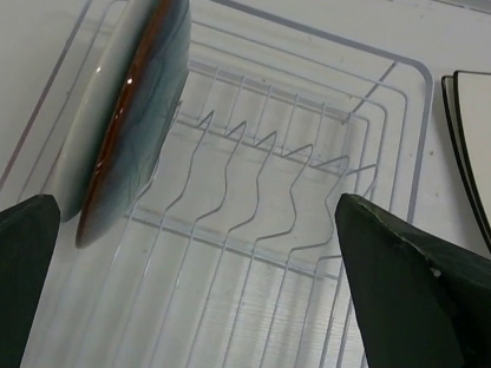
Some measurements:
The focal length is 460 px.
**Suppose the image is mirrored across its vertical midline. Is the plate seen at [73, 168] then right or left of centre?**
Right.

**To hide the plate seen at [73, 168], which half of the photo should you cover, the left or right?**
Left.

